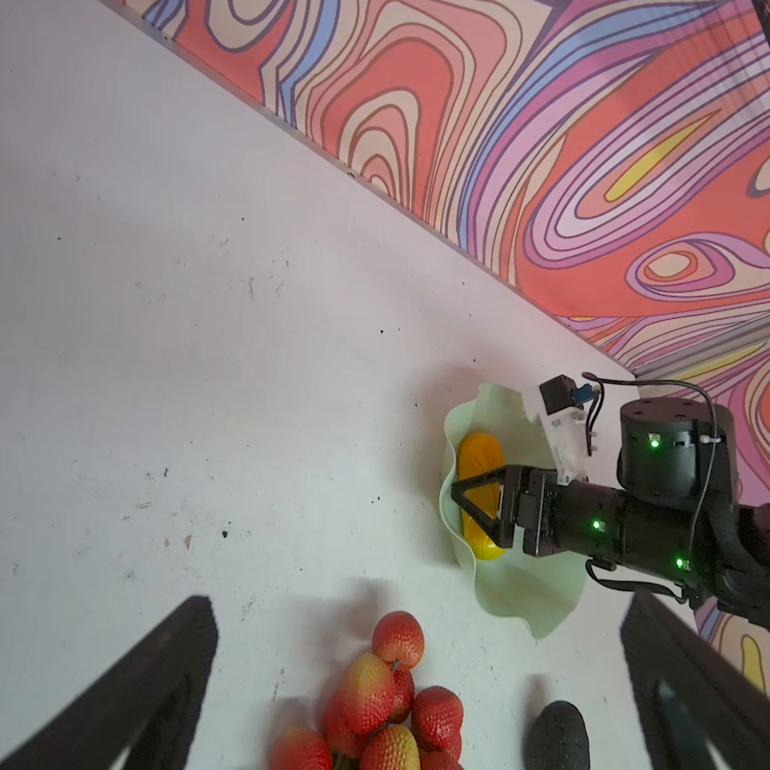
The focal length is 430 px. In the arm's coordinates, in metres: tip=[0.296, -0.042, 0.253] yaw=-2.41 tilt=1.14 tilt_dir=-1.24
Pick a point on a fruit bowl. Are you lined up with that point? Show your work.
Fruit bowl: pixel (528, 588)
Going straight down, the gripper lands at: (140, 640)
Offset right in the picture ≈ 0.325 m
Offset up in the picture ≈ 0.040 m
Picture right, in the arm's axes = (cos(yaw), sin(yaw)) = (cos(-2.41), sin(-2.41)) = (-0.744, -0.668)
Picture up, in the arm's axes = (-sin(yaw), cos(yaw)) = (0.668, -0.744)
Move = offset right × picture right + offset up × picture up = 0.325 × (-0.744, -0.668) + 0.040 × (0.668, -0.744) = (-0.215, -0.247) m
Goal = tip + move = (0.296, -0.042) + (-0.215, -0.247) = (0.081, -0.289) m
Length of the move = √((-0.215)² + (-0.247)²) = 0.327 m
Lined up (within 0.02 m)? 0.327 ≥ 0.02, so no
